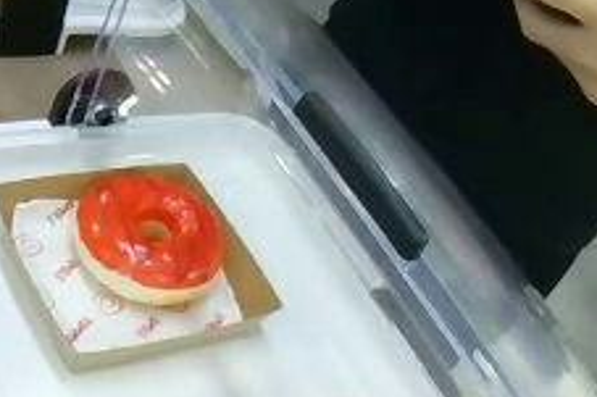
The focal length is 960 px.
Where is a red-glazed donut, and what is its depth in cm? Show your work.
Location: (148, 240)
Edge pixels: (77, 233), (224, 248)
Size in pixels = sqrt((224 - 77)^2 + (248 - 233)^2) = 148 px
Actual size ≈ 8.9 cm
Depth = focal length * actual size / size in pixels = 960 * 8.9 / 148 = 57.7 cm
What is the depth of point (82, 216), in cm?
56.4
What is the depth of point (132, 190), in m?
0.579
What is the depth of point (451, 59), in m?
0.746
